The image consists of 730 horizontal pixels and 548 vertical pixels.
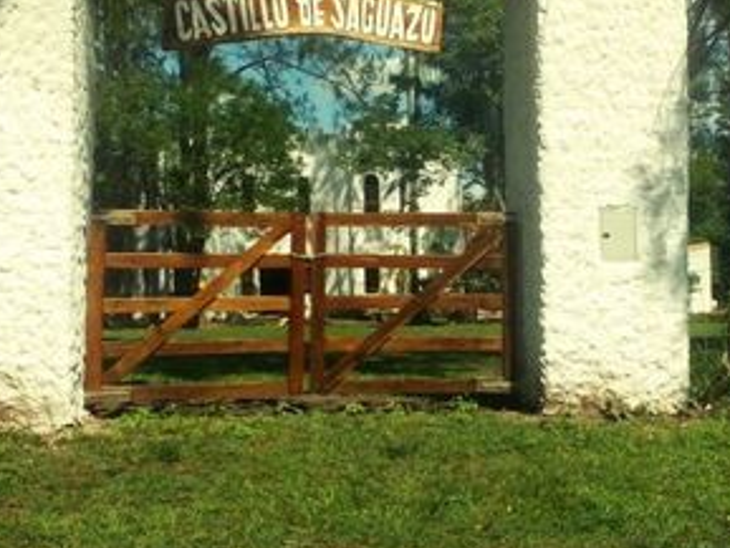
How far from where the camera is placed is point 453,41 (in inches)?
1427

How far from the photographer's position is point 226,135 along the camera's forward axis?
1100 inches

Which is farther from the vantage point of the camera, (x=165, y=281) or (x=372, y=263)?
(x=165, y=281)

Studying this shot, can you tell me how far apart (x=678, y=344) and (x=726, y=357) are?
0.91 meters

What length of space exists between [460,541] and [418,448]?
6.00 ft

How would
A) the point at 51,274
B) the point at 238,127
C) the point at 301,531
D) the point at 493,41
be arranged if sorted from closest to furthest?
the point at 301,531 → the point at 51,274 → the point at 238,127 → the point at 493,41

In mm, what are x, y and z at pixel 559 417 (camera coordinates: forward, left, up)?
(8987, -1307, -964)

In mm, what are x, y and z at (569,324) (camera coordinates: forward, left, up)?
(9121, -1400, -344)

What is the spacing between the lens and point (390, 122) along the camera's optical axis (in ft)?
109

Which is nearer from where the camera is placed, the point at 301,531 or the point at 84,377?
the point at 301,531

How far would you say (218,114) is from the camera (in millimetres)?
28077

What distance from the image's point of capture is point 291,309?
930cm

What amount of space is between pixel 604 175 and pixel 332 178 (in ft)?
80.1

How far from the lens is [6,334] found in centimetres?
863

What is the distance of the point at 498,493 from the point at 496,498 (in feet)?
0.29

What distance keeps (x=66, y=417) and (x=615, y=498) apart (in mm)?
3753

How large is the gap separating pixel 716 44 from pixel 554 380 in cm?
1802

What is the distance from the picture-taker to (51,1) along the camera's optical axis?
872 centimetres

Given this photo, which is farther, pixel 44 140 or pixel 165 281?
pixel 165 281

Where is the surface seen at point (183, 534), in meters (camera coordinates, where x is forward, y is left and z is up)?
(6.07, 0.82, -1.17)

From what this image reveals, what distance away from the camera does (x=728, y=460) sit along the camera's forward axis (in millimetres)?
7644

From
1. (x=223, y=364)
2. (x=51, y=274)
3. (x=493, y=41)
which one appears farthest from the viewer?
(x=493, y=41)

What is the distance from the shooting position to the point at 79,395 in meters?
8.86
